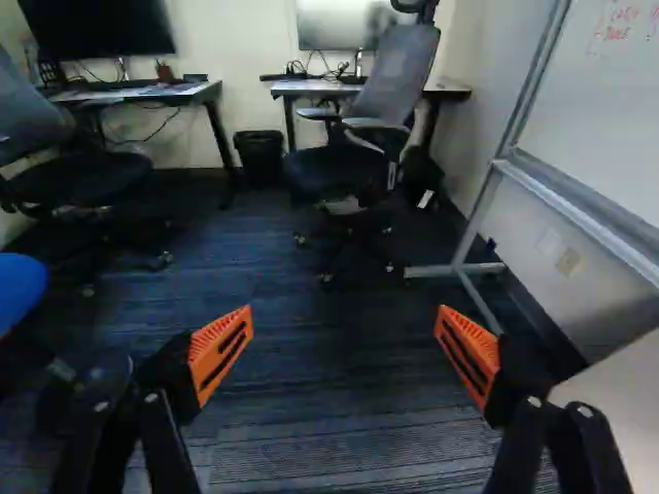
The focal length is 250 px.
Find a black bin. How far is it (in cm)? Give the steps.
Position in the image: (259, 148)
Edge pixels: (258, 131), (258, 187)
Size in the image = 187 - 131 = 56 px
True size ~ 43.8 cm
Distance = focal length * true size / size in the image = 250 * 43.8 / 56 = 195.5 cm
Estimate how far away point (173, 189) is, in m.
2.045
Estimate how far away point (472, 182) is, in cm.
155.6
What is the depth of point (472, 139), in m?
1.540
